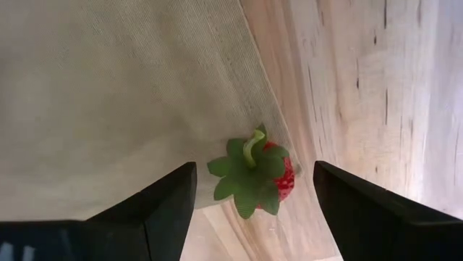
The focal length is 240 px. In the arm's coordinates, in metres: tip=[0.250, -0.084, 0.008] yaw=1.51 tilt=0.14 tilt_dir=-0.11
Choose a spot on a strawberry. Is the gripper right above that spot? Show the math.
Strawberry: at (257, 174)
Where the gripper would land: (256, 159)
Gap right in the picture ~ 0.001 m
Gap up in the picture ~ -0.006 m
Picture right, in the arm's axes = (cos(yaw), sin(yaw)) = (cos(1.51), sin(1.51)) = (0.061, 0.998)
Picture up, in the arm's axes = (-sin(yaw), cos(yaw)) = (-0.998, 0.061)
Move = gap right * picture right + gap up * picture up = 0.001 * (0.061, 0.998) + (-0.006) * (-0.998, 0.061) = (0.006, 0.001) m
New position = tip + move = (0.250, -0.084) + (0.006, 0.001) = (0.256, -0.083) m
Distance to move = sqrt(0.006**2 + 0.001**2) = 0.006 m
Lined up (within 0.02 m)? 0.006 < 0.02, so yes
